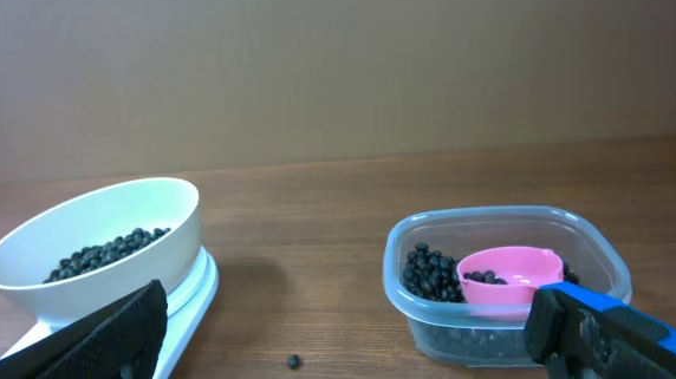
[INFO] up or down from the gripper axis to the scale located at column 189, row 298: down
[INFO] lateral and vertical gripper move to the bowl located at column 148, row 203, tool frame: 0.222 m to the left / 0.136 m down
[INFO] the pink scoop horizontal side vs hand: right
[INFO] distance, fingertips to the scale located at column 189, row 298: 0.297 m
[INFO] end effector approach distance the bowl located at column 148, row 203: 0.283 m
